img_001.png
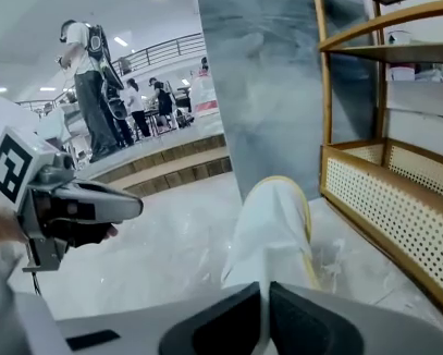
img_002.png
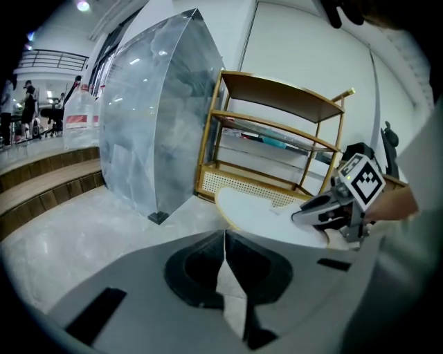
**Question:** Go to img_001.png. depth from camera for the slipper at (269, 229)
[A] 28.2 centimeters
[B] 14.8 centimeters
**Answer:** [B] 14.8 centimeters

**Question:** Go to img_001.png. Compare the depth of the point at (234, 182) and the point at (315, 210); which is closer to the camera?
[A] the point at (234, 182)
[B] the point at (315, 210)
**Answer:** [B] the point at (315, 210)

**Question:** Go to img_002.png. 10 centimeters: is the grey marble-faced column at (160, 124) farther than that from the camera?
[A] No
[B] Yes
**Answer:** [B] Yes

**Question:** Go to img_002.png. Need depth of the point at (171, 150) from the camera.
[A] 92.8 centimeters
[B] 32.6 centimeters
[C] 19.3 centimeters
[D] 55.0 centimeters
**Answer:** [B] 32.6 centimeters

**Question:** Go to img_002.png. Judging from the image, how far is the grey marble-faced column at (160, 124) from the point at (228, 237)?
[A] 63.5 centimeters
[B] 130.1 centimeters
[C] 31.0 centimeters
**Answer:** [C] 31.0 centimeters

